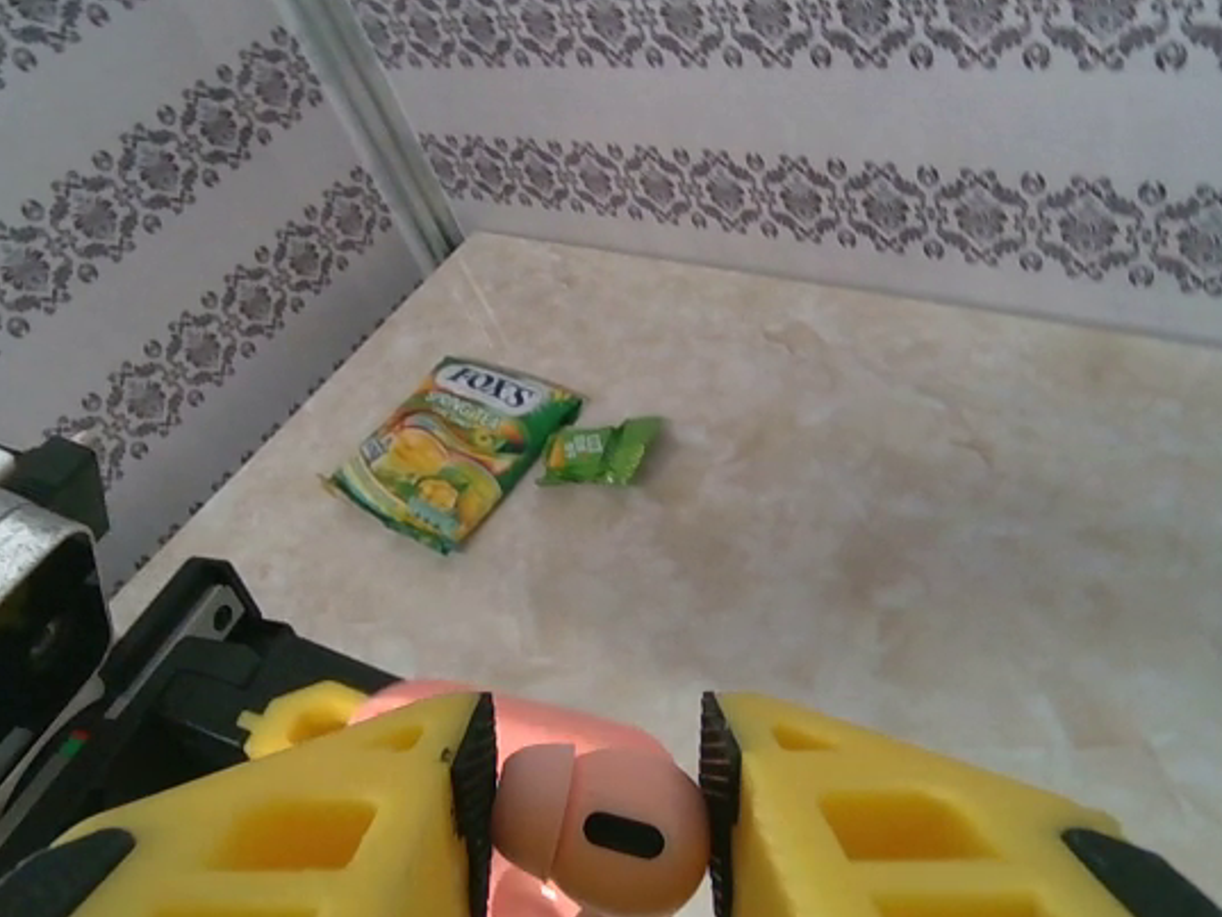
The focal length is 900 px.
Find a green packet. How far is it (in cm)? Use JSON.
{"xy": [438, 467], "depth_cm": 60.8}
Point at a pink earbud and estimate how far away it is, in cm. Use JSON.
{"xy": [608, 822], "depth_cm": 8.7}
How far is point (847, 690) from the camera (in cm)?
43.8
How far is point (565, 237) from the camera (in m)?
0.792
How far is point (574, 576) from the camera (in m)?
0.539
